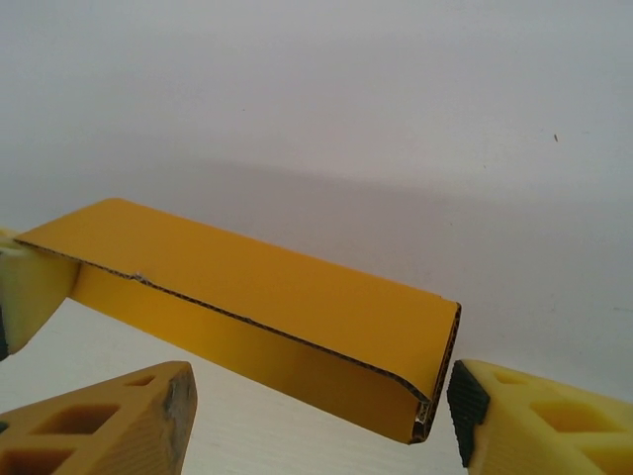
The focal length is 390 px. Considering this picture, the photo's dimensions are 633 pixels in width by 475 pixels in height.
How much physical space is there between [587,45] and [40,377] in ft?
1.412

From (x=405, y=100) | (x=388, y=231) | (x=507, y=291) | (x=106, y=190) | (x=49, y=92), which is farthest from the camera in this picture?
(x=49, y=92)

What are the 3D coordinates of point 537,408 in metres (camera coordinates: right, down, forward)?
(0.040, 0.032, 0.070)

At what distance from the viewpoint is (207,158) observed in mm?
295

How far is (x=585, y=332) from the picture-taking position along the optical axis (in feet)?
0.639

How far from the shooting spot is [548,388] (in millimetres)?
75

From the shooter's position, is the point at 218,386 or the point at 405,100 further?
the point at 405,100

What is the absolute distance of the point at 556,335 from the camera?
19.7 cm

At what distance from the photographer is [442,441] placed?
0.632 feet

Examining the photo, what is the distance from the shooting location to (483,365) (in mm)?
87

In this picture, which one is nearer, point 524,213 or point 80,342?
point 524,213

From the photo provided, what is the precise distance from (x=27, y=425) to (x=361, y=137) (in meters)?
0.241

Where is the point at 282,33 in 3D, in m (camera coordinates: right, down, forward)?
(-0.031, -0.173, 0.326)

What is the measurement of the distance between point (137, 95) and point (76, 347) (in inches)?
8.54

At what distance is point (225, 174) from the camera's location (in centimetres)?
28.6

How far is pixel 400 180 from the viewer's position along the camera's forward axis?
0.821 ft

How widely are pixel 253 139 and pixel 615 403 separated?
266 millimetres
